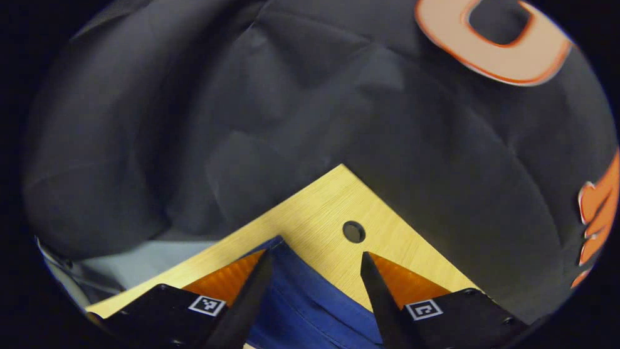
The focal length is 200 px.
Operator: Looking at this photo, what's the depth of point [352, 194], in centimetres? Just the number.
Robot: 48
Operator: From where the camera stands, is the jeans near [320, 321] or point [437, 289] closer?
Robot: point [437, 289]
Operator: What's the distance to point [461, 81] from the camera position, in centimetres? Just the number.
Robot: 22
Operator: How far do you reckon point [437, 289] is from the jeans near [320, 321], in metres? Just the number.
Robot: 0.27
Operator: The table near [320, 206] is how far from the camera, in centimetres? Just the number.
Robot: 43
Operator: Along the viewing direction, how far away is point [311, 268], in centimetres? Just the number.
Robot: 32
